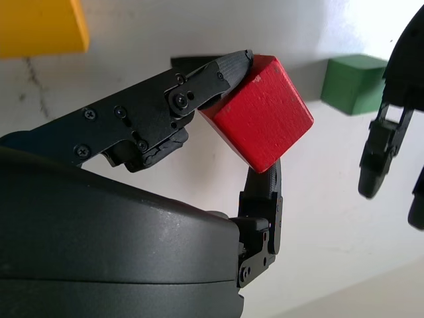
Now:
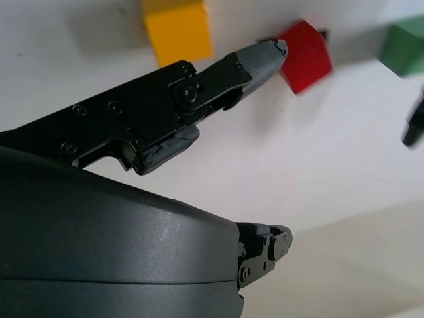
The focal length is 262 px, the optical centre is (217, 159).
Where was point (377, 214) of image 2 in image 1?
[343, 292]
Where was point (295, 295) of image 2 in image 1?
out of view
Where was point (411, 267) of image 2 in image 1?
out of view
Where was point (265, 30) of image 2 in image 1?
[182, 45]
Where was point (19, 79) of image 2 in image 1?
out of view
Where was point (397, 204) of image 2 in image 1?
[362, 278]
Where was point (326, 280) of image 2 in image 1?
out of view
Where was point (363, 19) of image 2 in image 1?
[298, 49]
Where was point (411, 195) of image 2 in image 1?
[375, 267]
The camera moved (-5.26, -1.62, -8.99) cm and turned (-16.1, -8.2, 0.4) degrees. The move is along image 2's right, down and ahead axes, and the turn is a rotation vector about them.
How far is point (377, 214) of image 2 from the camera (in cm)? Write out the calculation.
Match in image 1: (343, 292)
Lens distortion: small
With the camera's turn undone = (343, 292) rotated by (16.1, 8.2, -0.4) degrees = (378, 215)
Disparity in x = 378 − 377 = 1 px, too small to triangulate
Estimated depth ≈ 76.5 cm
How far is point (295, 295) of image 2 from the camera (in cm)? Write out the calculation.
Match in image 1: out of view, so can't triangulate
Estimated depth ≈ 70.4 cm
